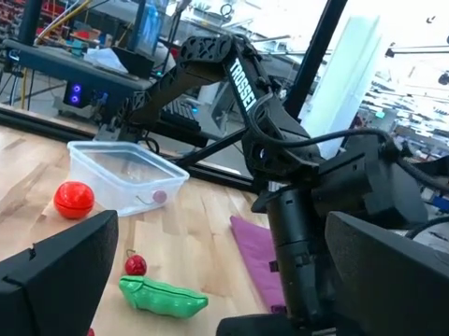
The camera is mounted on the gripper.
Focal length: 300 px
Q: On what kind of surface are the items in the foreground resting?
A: A light wooden tabletop.
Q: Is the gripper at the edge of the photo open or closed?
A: The gripper is open.
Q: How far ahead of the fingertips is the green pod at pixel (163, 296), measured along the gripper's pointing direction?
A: roughly 156 mm
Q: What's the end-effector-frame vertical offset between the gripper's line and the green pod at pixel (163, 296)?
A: 176 mm down
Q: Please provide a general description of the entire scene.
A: A black robotic arm extends over a light wooden table that holds a clear plastic container, a round red object, a smaller red cherry-like object, a green pod-shaped object and a purple cloth. The dark jaws of a gripper frame the lower part of the view. The background shows a cluttered, brightly lit workspace with equipment and cables.
